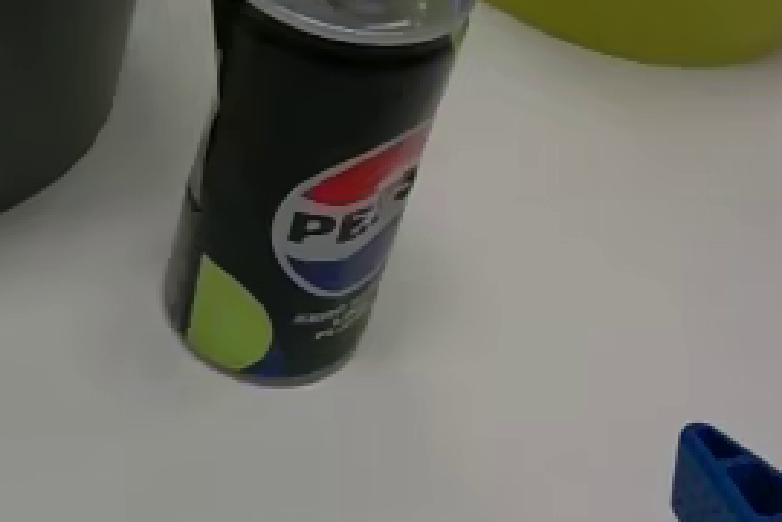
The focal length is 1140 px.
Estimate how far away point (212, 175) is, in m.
0.239
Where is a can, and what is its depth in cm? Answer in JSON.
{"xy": [334, 47], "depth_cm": 20.7}
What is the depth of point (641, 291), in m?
0.314
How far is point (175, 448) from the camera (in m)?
0.254
